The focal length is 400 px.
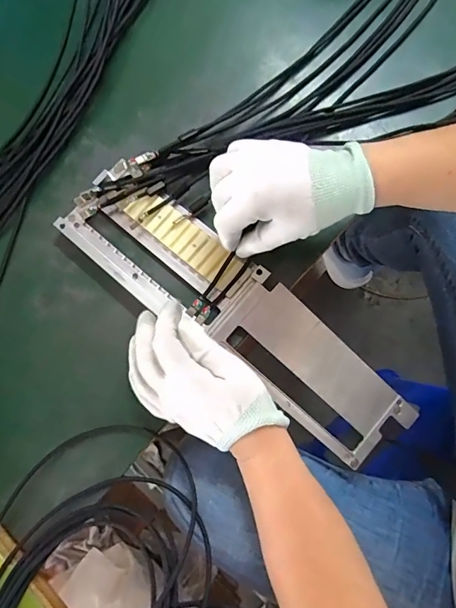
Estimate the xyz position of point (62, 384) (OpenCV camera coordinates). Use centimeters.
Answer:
(-16.2, 8.0, 39.9)

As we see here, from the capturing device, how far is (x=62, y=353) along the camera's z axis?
40.6 cm

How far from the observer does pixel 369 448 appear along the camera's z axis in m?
0.397

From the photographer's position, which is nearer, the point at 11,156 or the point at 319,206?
the point at 319,206

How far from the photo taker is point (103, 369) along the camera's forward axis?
1.298 feet

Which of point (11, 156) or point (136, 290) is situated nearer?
point (136, 290)

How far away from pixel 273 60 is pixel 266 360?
334 millimetres

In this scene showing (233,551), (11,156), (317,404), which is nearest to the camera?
(233,551)

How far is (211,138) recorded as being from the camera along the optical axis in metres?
0.414

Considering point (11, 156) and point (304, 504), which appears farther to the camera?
point (11, 156)

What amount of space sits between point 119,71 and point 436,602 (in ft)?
2.105

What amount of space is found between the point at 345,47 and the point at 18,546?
582 millimetres

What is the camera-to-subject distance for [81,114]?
45.2 centimetres

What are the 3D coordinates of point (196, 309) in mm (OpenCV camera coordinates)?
(-30, 5, 379)

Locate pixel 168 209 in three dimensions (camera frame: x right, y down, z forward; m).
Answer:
(-0.059, -0.094, 0.410)

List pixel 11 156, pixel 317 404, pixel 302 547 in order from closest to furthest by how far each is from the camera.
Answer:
pixel 302 547 < pixel 317 404 < pixel 11 156

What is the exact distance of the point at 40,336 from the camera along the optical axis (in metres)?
0.413

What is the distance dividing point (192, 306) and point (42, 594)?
0.906ft

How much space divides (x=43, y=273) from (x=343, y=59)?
1.263ft

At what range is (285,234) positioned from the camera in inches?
13.20

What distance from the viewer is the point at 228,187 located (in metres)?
0.332

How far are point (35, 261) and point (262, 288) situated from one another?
0.780 ft

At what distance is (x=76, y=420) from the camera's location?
0.385 metres
